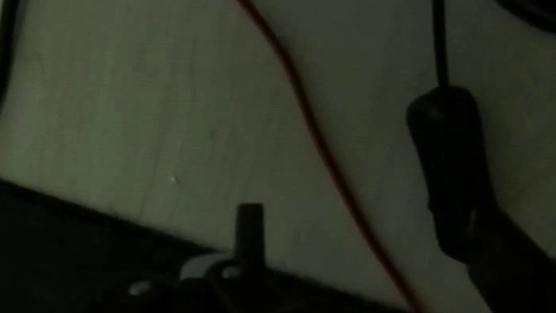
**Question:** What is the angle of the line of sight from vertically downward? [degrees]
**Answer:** 16 degrees

